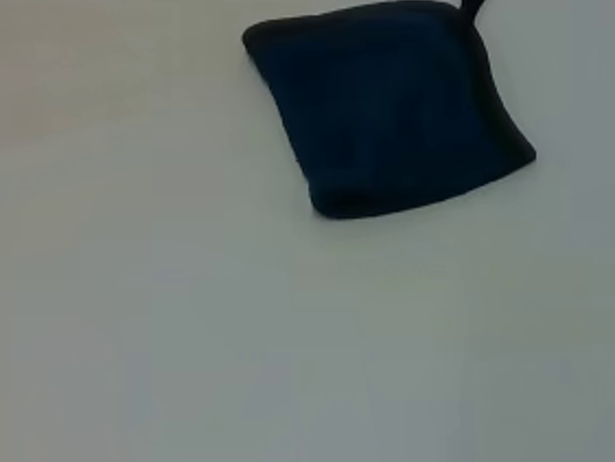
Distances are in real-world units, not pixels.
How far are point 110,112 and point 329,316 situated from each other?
0.508ft

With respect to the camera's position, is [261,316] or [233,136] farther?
[233,136]

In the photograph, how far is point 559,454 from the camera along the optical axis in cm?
51.3

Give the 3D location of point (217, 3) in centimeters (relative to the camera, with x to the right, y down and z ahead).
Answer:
(-4.3, -11.2, 67.5)

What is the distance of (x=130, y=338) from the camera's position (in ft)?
1.842

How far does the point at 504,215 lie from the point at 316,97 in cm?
10.7

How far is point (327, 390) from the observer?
53.9 cm

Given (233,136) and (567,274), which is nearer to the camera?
(567,274)

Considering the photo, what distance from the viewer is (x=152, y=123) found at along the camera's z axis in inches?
24.84

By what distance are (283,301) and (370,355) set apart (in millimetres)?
47

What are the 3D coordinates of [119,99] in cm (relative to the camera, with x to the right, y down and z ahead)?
(-8.7, -6.1, 64.2)

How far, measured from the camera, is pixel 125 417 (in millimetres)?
539

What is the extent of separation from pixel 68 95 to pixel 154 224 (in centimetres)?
8.9

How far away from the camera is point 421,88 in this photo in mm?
625

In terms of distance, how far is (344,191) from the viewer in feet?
1.944

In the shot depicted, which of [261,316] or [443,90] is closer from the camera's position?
[261,316]

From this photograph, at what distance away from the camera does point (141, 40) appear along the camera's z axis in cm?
66.3

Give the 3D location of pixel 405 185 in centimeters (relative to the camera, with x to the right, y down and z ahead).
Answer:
(4.4, -2.1, 59.3)

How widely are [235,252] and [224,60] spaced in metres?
0.114

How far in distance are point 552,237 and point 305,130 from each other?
12.4 cm

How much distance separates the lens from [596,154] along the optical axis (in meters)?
0.601
